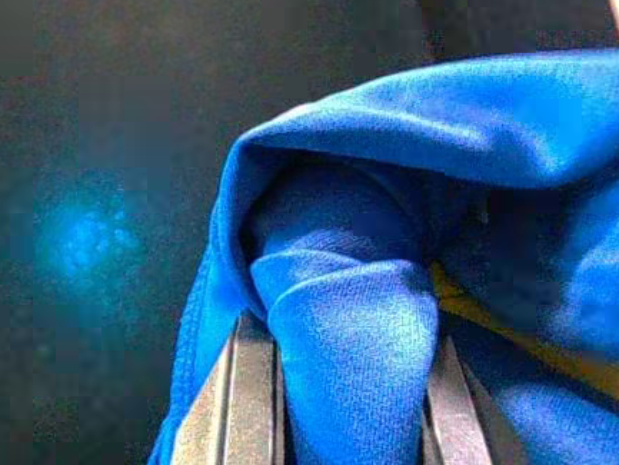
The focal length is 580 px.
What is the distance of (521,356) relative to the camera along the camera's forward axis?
0.099m

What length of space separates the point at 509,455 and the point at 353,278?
0.095ft

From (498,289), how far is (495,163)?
28 mm

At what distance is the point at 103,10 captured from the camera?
0.311 meters

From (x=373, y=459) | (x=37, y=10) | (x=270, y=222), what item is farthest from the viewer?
(x=37, y=10)

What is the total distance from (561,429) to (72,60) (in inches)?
11.66

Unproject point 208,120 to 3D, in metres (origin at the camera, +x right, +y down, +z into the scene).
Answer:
(-0.057, -0.062, 0.315)

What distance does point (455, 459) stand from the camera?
0.230 ft

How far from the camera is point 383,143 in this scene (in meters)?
0.087

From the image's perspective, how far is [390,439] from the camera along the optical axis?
0.239 feet

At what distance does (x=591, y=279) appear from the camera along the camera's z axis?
9.6 centimetres

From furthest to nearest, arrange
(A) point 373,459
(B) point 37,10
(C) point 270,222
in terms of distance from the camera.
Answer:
(B) point 37,10 → (C) point 270,222 → (A) point 373,459

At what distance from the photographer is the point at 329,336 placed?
76mm

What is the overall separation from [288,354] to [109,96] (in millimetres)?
264

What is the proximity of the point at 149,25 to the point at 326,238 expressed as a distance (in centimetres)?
27.4

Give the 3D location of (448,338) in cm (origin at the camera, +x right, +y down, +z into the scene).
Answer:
(2.1, 1.6, 9.1)

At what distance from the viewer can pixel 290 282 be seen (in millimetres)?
83

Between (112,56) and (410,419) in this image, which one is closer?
(410,419)

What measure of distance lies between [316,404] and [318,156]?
4.1 cm

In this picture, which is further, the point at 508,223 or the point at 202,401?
the point at 508,223

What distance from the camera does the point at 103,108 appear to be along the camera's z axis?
0.301 meters

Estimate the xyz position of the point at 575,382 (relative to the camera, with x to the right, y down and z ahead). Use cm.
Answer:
(4.3, 2.4, 9.6)
